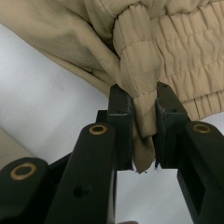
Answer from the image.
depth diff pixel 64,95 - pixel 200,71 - 30 mm.
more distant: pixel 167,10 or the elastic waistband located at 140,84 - Pixel 167,10.
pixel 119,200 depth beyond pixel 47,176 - 92 mm.
